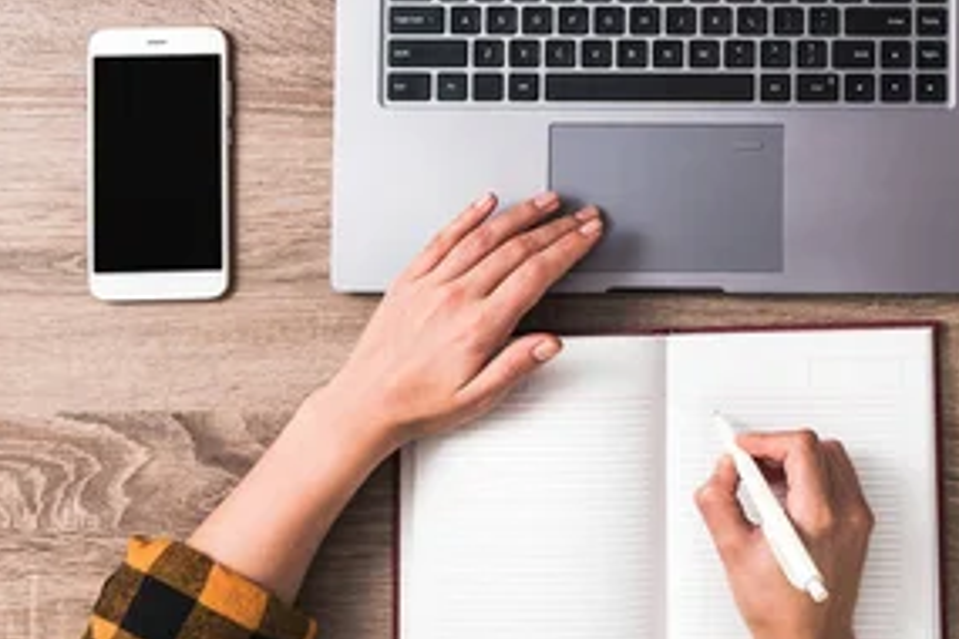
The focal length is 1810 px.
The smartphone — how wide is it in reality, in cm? About 7.5 cm across.
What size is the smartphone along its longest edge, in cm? My estimate is 14.7 cm.
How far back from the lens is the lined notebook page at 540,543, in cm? Estimated at 95.9 cm.
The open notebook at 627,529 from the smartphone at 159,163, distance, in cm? Somewhere around 32.3 cm.
